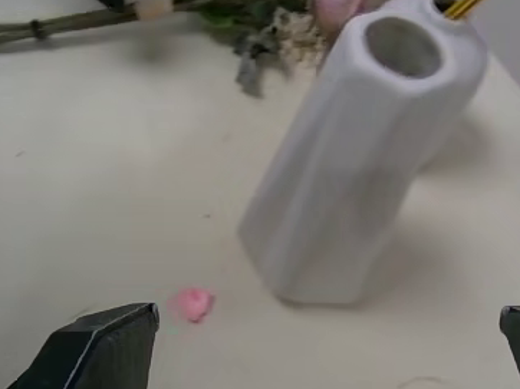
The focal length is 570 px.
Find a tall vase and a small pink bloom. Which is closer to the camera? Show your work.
Tall vase: pixel (390, 86), depth ≈ 19.4 cm
Small pink bloom: pixel (193, 302), depth ≈ 29.1 cm
Compare the depths: 19.4 < 29.1
Closer to the camera: tall vase
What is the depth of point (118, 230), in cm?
30.1
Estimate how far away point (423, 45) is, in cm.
21.3
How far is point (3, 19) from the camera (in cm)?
35.0
